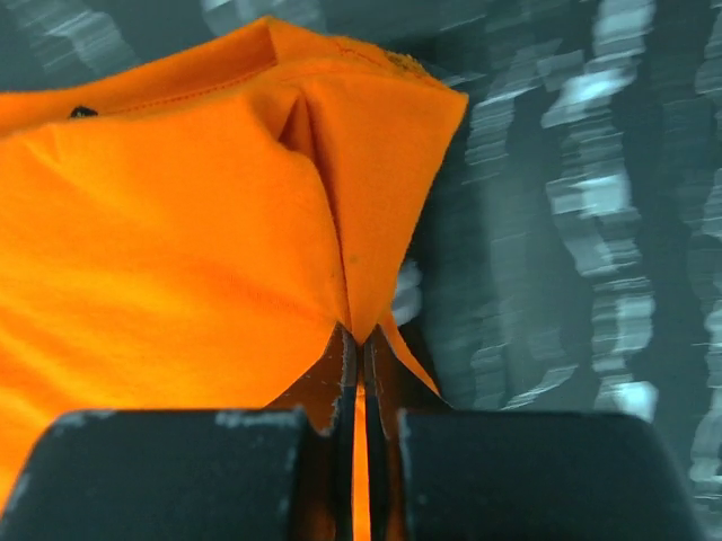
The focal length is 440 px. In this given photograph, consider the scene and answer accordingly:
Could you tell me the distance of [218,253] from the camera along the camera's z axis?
5.83 inches

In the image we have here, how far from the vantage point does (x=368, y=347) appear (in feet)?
0.388

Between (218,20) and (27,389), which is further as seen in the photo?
(27,389)

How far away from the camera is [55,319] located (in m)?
0.173

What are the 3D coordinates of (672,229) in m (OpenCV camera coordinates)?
(0.125, -0.019, 0.177)

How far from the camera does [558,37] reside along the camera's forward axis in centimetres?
15.1

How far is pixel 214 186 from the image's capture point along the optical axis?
138 mm

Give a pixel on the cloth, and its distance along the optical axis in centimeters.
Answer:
(192, 237), 14.7 centimeters

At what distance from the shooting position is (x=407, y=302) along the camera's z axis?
181 millimetres

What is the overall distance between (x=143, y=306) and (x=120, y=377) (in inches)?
1.50

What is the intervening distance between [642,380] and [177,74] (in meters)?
0.226

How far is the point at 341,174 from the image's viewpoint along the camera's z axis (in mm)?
127

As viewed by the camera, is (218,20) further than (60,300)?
No

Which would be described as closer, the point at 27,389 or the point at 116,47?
the point at 116,47

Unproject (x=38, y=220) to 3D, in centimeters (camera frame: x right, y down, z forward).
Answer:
(-11.7, -2.0, 15.6)

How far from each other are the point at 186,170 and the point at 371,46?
69mm

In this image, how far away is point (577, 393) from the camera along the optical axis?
200 millimetres

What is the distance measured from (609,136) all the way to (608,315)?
0.074 m
